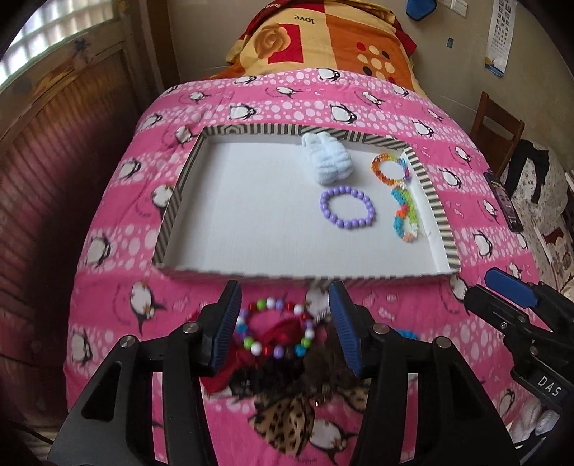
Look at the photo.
[INFO] estimated 3D distance, point [410, 176] to point [281, 194] (m): 0.207
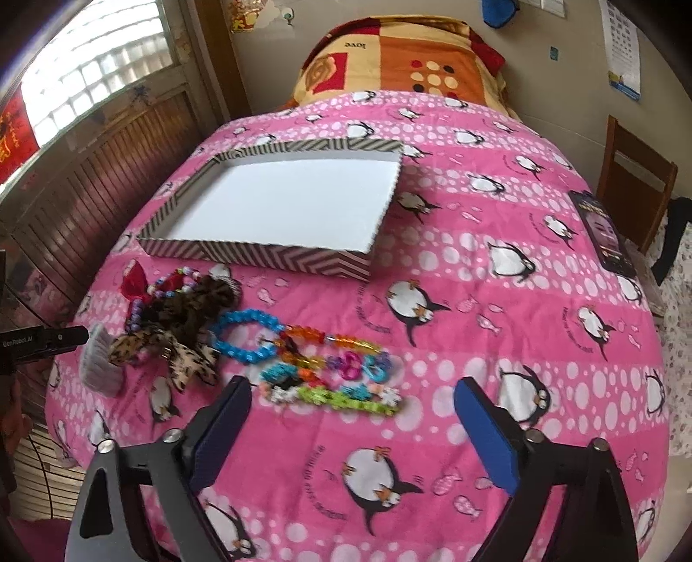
[INFO] estimated 3D distance, point [238, 188] to point [214, 334] (m): 0.254
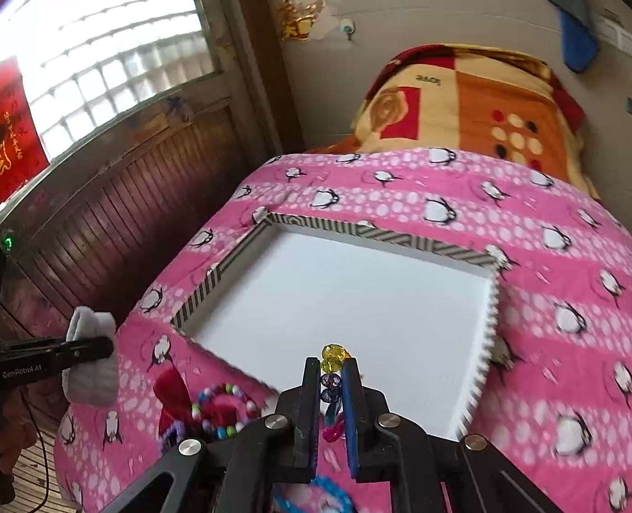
[INFO] estimated 3D distance, point [414, 88] to point [235, 305] (m): 0.577
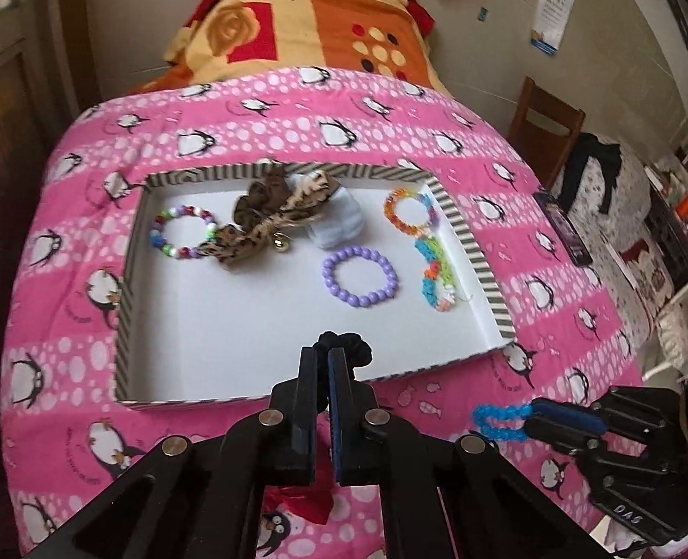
[INFO] estimated 3D distance, point [62, 367] to point [432, 533] (m): 0.279
